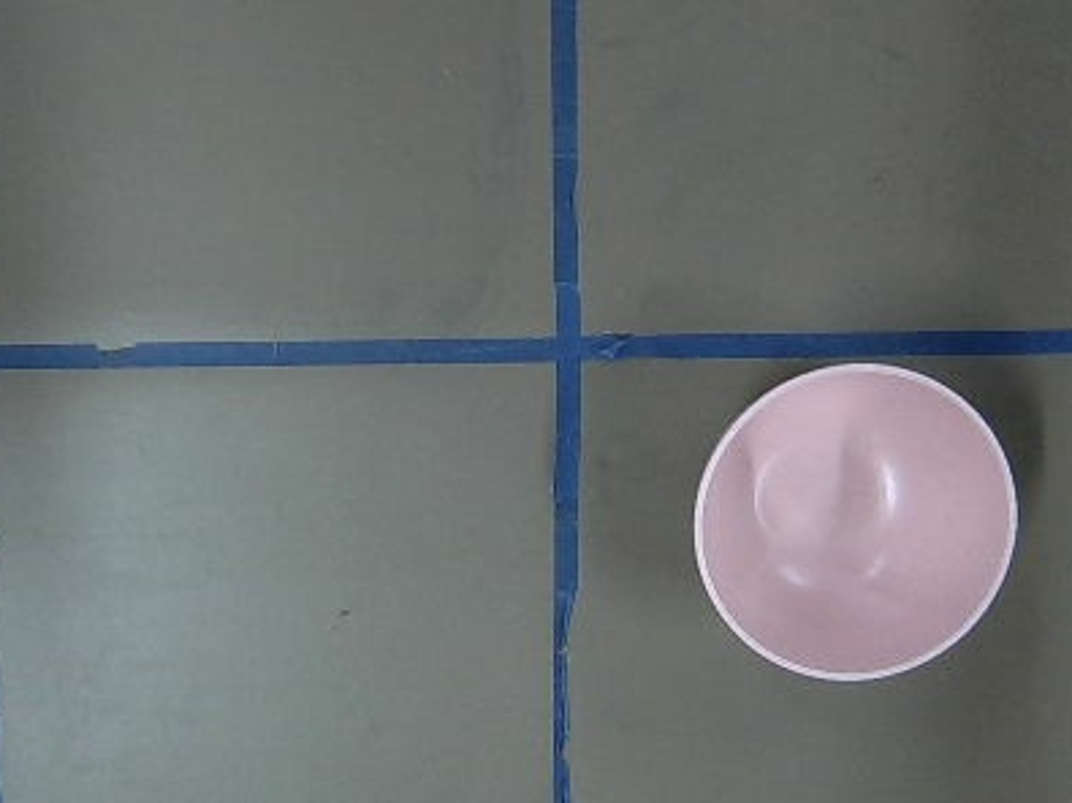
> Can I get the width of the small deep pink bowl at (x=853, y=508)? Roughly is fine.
Approximately 12 centimetres.
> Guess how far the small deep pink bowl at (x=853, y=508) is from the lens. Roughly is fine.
Looks like 52 centimetres.
